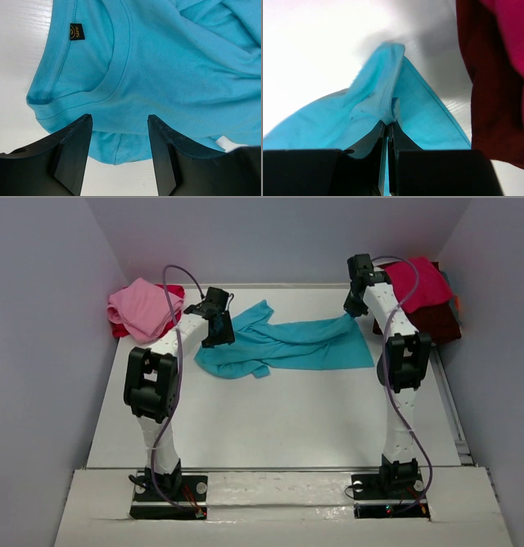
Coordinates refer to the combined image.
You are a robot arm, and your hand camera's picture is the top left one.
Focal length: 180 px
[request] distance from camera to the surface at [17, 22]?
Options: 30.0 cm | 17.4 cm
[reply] 17.4 cm
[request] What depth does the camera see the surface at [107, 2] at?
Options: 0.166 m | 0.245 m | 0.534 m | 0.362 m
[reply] 0.166 m
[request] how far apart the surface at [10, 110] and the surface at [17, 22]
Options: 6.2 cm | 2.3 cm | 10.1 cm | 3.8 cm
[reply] 10.1 cm
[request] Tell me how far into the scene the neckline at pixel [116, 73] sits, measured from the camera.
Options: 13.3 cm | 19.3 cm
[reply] 19.3 cm
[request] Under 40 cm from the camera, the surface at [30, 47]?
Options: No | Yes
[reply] Yes
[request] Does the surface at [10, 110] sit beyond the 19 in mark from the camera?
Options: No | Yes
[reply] No
